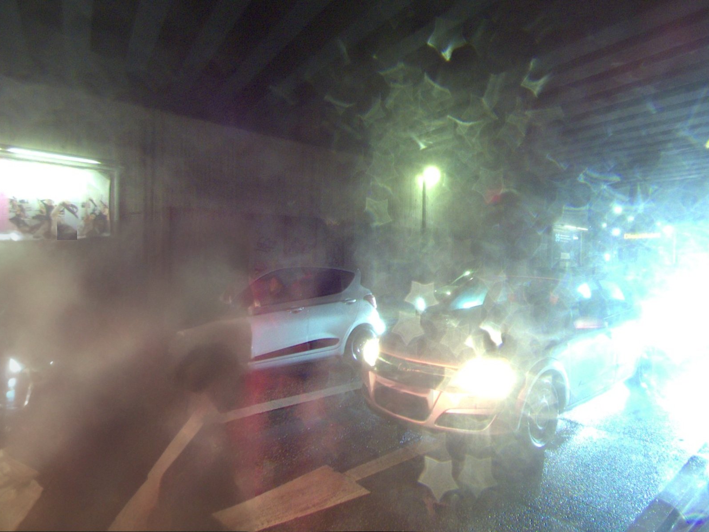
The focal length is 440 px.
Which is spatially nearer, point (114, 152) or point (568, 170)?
point (114, 152)

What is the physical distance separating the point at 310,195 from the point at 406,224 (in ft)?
13.9

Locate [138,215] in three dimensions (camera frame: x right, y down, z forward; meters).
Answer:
(-4.93, -1.12, 10.25)

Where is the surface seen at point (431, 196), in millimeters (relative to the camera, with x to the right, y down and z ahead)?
(2995, -2568, 16860)

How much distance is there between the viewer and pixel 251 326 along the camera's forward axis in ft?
17.4

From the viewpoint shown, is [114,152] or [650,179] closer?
[114,152]

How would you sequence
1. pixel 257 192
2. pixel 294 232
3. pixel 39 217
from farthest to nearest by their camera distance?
pixel 294 232 > pixel 257 192 > pixel 39 217

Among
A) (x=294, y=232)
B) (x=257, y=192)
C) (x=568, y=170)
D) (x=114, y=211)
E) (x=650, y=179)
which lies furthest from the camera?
(x=650, y=179)

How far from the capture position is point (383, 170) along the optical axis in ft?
49.8

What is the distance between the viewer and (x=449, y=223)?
17584mm

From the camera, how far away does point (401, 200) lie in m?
15.7

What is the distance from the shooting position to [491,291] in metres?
5.56

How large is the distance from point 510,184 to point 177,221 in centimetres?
1662

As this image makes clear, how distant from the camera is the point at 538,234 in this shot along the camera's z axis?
22336 mm

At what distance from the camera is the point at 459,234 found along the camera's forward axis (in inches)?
709

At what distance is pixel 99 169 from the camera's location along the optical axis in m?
9.63

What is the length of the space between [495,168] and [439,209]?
11.5ft

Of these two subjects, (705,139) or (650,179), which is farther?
(650,179)

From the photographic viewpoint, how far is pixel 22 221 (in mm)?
8830

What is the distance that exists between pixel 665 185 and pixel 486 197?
9.84 m

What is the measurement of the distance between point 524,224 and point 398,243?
29.4ft

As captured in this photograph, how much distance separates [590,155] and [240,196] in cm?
1242

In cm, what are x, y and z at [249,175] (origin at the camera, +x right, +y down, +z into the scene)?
(-282, -233, 1194)
